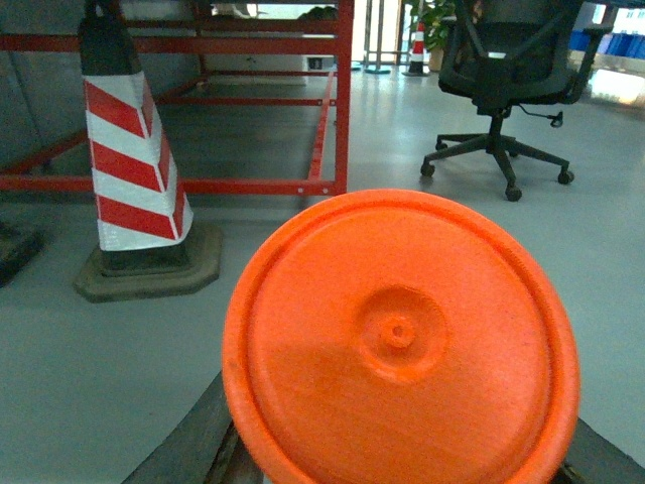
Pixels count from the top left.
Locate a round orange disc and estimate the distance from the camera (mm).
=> [404, 344], 63 millimetres
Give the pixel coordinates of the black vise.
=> can't see any black vise
